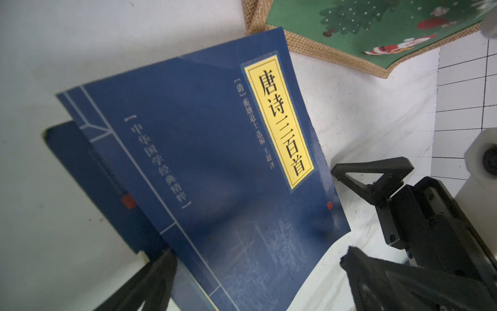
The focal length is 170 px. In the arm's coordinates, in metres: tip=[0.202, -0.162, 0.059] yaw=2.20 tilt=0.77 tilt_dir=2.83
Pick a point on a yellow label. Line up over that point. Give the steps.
Yellow label: pixel (264, 76)
Where the gripper would land: (237, 239)
Offset right in the picture ≈ 0.019 m
Offset up in the picture ≈ 0.099 m
Picture right, in the arm's axes = (cos(yaw), sin(yaw)) = (cos(2.20), sin(2.20)) = (-0.589, 0.808)
Picture up, in the arm's axes = (-sin(yaw), cos(yaw)) = (-0.808, -0.589)
Move = offset right × picture right + offset up × picture up = 0.019 × (-0.589, 0.808) + 0.099 × (-0.808, -0.589) = (-0.091, -0.043) m
Goal = tip + move = (0.202, -0.162) + (-0.091, -0.043) = (0.111, -0.205) m
Length of the move = √((-0.091)² + (-0.043)²) = 0.101 m
Lined up already (within 0.02 m)? 0.101 ≥ 0.02, so no
